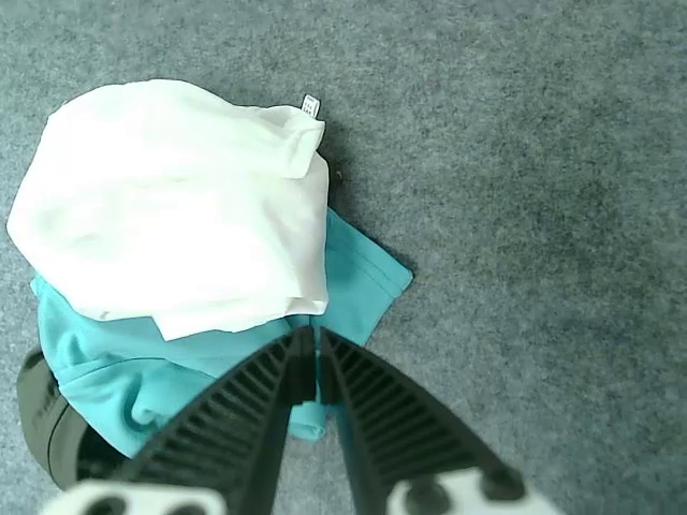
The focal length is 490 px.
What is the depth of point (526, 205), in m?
0.268
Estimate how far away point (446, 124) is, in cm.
27.2
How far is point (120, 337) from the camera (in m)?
0.236
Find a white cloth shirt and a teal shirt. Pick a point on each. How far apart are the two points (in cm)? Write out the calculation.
White cloth shirt: pixel (170, 203), depth ≈ 22.0 cm
Teal shirt: pixel (125, 378), depth ≈ 24.1 cm
Difference in the image plane ≈ 8.9 cm
Depth difference = 24.1 - 22.0 = 2.1 cm
Straight-line distance = sqrt(difference in the image plane^2 + depth difference^2) = sqrt(8.9^2 + 2.1^2) = 9.1 cm
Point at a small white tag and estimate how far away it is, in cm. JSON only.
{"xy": [311, 104], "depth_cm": 27.5}
